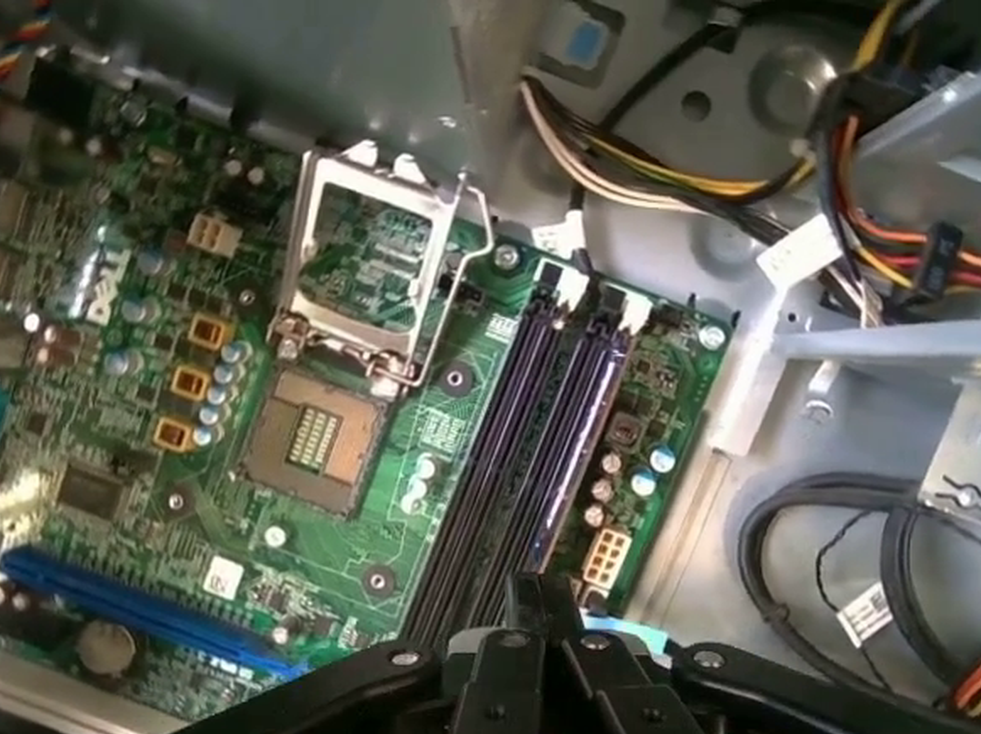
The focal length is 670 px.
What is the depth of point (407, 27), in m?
0.108
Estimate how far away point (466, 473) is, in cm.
21.9
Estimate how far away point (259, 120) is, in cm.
21.9
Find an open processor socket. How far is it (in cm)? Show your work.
Position in the image: (316, 437)
Endpoints: (256, 421), (371, 462)
Size in pixels = sqrt((371 - 256)**2 + (462 - 421)**2) = 122 px
Physical size ~ 4.1 cm
Depth = focal length * physical size / size in pixels = 670 * 4.1 / 122 = 22.5 cm
